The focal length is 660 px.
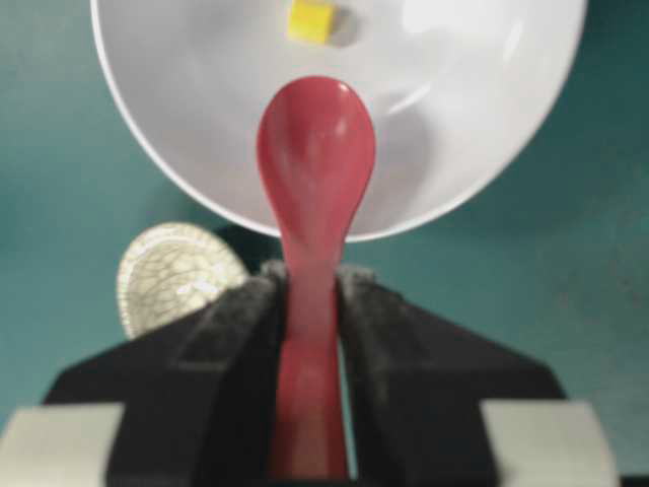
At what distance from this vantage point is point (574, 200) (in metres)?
0.253

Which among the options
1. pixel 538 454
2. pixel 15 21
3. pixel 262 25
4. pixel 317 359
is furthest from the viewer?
pixel 15 21

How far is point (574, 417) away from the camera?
7.6cm

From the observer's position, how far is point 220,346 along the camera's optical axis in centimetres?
9.8

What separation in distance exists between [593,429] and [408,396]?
21 millimetres

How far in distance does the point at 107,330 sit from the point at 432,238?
6.63 inches

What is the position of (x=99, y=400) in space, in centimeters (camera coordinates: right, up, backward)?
(-2.6, -1.8, -7.9)

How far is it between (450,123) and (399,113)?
22 mm

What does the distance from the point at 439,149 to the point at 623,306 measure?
4.23 inches

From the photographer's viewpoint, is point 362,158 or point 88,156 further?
point 88,156

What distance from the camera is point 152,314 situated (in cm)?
26.9

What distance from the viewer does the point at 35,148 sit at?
0.308 meters

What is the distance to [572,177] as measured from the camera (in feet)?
0.823

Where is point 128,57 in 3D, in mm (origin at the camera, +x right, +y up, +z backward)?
(-62, 63, -211)

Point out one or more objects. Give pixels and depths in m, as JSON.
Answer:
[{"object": "block", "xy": [310, 20], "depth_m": 0.222}, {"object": "bowl", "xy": [465, 111], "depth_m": 0.212}]

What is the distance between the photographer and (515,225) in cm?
26.0

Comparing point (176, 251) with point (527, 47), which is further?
point (176, 251)

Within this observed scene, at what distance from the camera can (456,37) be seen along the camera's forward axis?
0.227 meters
